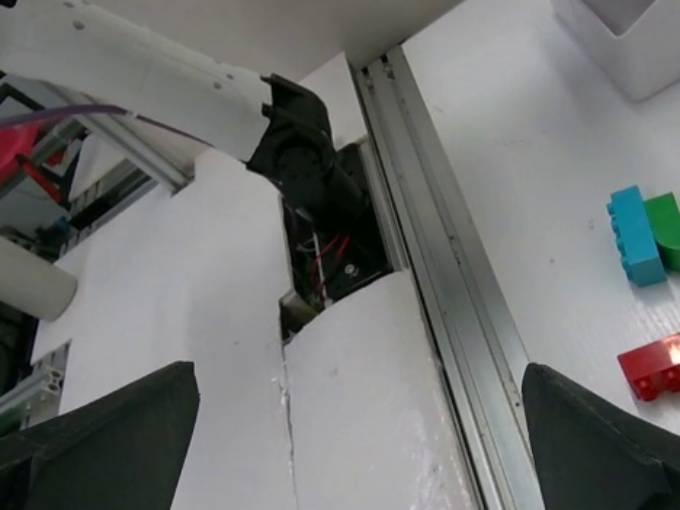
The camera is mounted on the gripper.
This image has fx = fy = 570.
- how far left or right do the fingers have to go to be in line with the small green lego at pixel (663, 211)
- 0.193 meters to the right
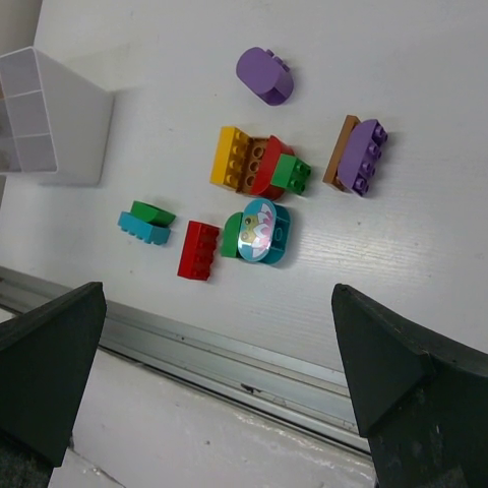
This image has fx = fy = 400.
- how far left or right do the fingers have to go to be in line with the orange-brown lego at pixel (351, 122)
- 0.108 meters to the right
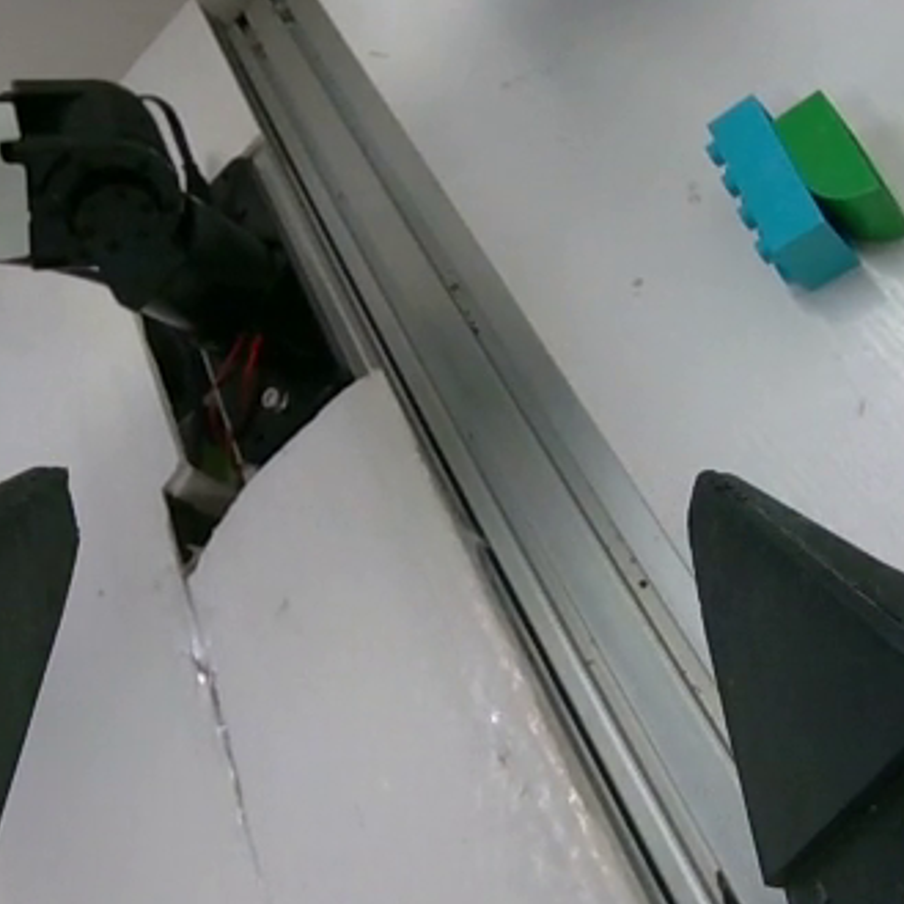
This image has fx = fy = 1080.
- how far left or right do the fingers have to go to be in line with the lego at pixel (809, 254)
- 0.131 meters to the right
